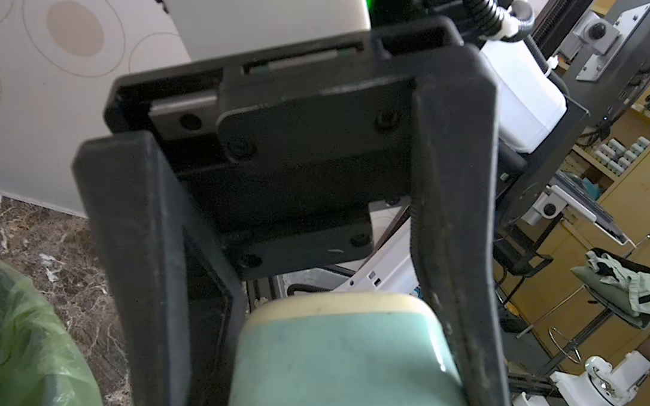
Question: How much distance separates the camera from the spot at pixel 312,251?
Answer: 14.5cm

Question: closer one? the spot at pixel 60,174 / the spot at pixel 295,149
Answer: The spot at pixel 295,149

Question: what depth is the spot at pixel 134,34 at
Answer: 56.4cm

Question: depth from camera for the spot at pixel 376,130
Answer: 11.2cm

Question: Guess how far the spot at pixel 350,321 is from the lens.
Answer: 9.3cm

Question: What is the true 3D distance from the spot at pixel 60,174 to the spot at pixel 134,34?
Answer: 22.8cm

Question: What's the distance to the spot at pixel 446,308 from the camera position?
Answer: 8.5cm

